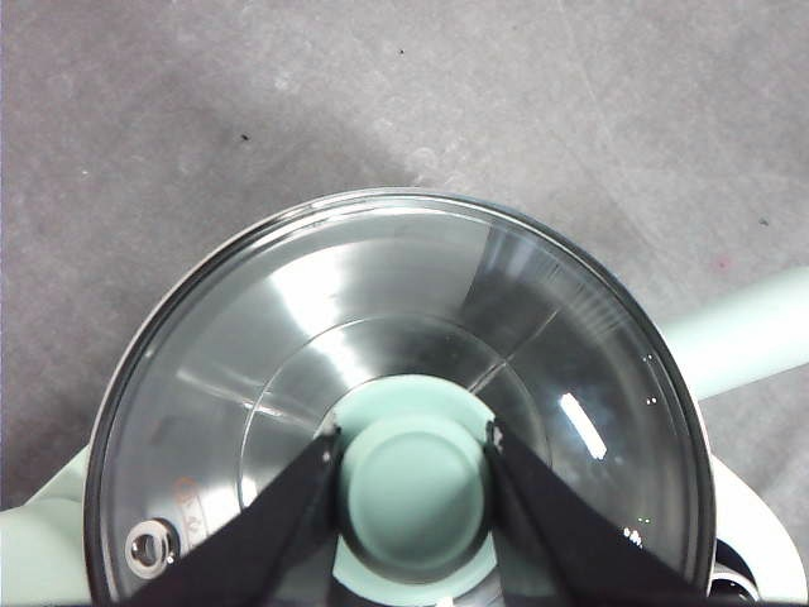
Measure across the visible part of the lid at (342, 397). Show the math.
True span ~ 15.2 cm
Edge pixels: (105, 397), (689, 397)
Span in pixels = 689 - 105 = 584 px
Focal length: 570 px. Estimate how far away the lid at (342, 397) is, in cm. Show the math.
Depth = focal length * true span / span in pixels = 570 * 15.2 / 584 = 14.8 cm
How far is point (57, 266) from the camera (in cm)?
30.0
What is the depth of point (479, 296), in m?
0.17
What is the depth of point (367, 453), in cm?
10.3
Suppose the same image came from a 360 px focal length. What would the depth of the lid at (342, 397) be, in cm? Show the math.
Depth = focal length * true span / span in pixels = 360 * 15.2 / 584 = 9.4 cm
